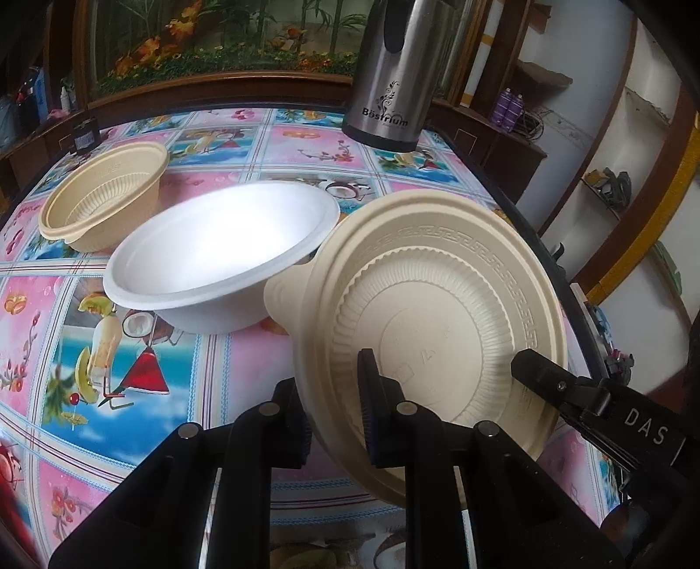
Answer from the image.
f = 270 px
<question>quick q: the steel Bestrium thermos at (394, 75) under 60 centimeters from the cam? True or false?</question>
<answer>True.</answer>
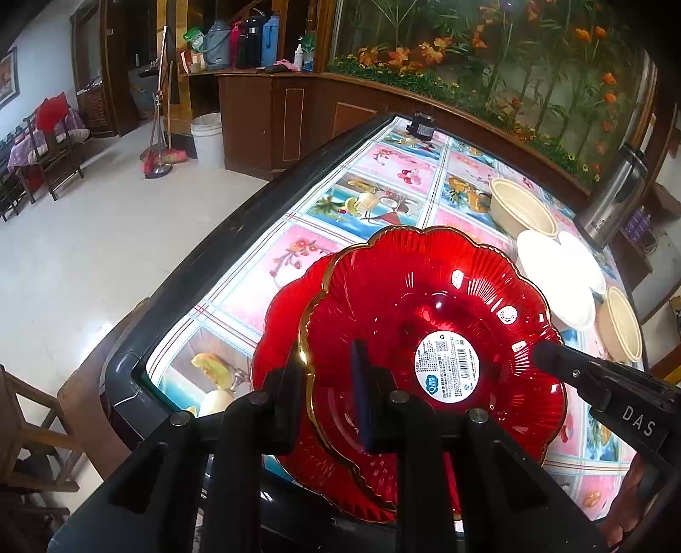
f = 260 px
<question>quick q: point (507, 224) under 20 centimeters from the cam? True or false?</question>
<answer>False.</answer>
